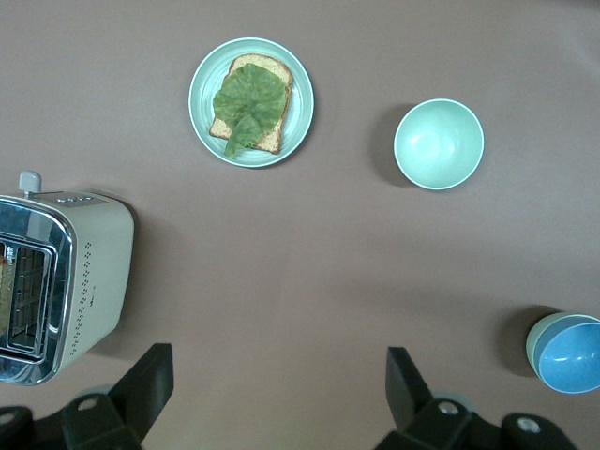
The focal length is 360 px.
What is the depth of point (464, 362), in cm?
64.7
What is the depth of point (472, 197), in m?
0.608
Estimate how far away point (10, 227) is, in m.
0.448
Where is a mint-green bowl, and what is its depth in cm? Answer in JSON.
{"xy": [438, 141], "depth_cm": 58.8}
